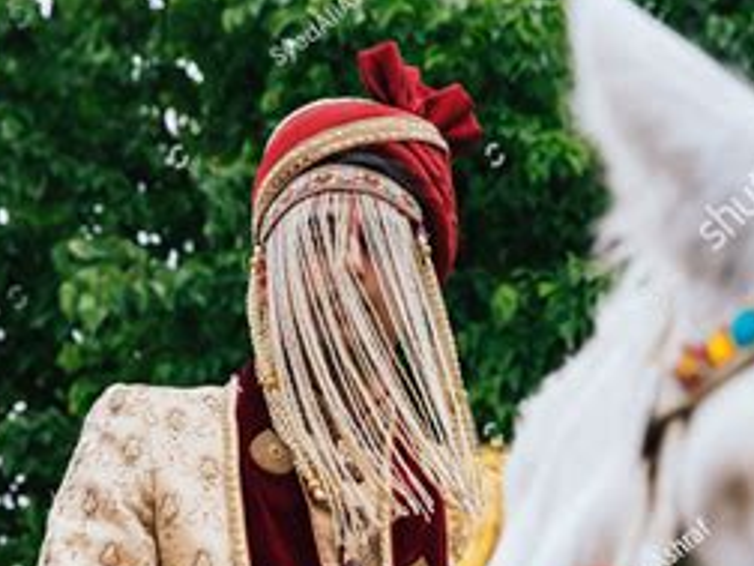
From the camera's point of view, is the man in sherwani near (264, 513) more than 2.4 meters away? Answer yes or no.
yes

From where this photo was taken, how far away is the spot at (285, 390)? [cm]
roughly 432.9 centimeters

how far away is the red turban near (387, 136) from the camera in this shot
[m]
roughly 4.333 meters

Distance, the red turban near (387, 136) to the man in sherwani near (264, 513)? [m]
roughly 0.492 meters

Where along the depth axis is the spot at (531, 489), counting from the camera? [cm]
roughly 356.5 centimeters

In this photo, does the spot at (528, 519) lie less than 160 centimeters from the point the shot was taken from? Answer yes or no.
no

